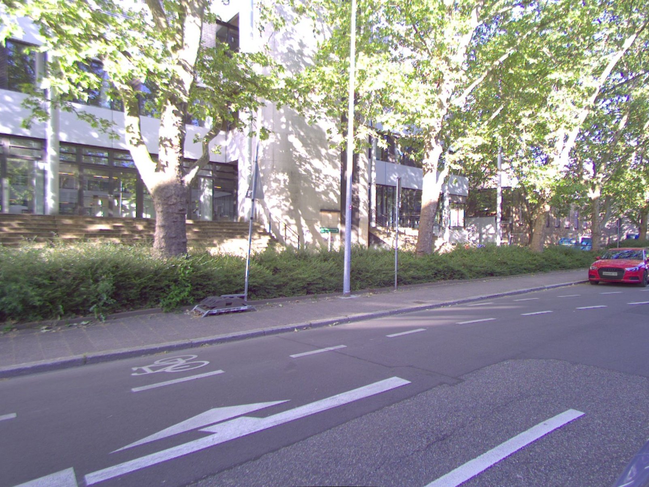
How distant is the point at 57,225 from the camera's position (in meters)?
13.7

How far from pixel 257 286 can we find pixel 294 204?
10.4 meters

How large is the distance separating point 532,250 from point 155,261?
17.4 metres

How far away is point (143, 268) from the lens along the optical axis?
784cm

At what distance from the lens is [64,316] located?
22.9 ft

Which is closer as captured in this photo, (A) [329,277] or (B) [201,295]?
(B) [201,295]

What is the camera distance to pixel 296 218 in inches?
764

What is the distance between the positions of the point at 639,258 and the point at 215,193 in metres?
20.9

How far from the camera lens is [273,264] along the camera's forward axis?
10.5m

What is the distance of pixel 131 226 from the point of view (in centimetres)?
1508

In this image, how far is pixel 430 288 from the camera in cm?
1208

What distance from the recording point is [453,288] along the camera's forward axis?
12.3m

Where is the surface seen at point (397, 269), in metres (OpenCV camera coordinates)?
(2.20, 0.75, 12.02)

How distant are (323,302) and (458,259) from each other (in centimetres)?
697

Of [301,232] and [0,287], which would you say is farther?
[301,232]

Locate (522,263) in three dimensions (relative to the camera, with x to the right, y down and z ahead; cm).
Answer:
(860, 82, 1720)

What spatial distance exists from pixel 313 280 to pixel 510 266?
1011 centimetres

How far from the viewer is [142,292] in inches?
310

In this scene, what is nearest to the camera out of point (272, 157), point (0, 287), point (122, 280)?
point (0, 287)

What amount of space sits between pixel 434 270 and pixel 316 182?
8.84 metres

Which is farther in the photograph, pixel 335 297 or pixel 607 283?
pixel 607 283

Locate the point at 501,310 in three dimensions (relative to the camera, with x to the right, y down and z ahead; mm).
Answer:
(3992, 1448, 8930)

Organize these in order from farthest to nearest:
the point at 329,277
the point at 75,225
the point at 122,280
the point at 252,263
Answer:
the point at 75,225 > the point at 329,277 > the point at 252,263 > the point at 122,280
